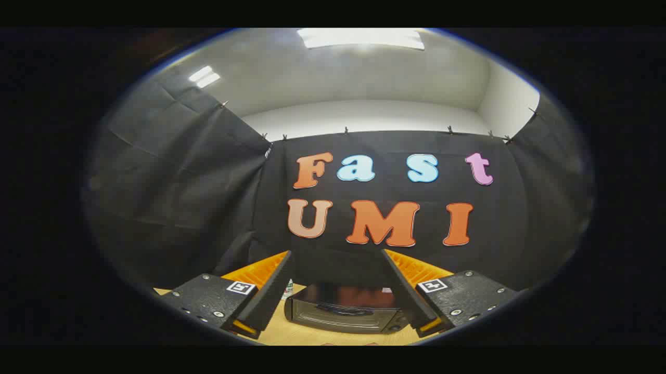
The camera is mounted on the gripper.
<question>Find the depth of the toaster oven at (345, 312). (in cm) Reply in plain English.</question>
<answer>The toaster oven at (345, 312) lies at roughly 40.9 centimeters from the camera.</answer>
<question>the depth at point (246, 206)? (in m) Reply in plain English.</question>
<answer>Looking through the camera, point (246, 206) is about 1.198 meters away.</answer>
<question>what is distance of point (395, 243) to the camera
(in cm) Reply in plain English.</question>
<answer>The estimated depth of point (395, 243) from the camera is 84.0 centimeters.</answer>
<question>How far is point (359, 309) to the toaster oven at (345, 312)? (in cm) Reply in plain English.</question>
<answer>Point (359, 309) and the toaster oven at (345, 312) sit about 5.1 centimeters from each other.</answer>
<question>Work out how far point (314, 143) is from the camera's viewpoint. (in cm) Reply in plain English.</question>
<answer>The estimated depth of point (314, 143) from the camera is 117.9 centimeters.</answer>
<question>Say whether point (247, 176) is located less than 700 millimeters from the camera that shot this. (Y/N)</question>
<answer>N</answer>
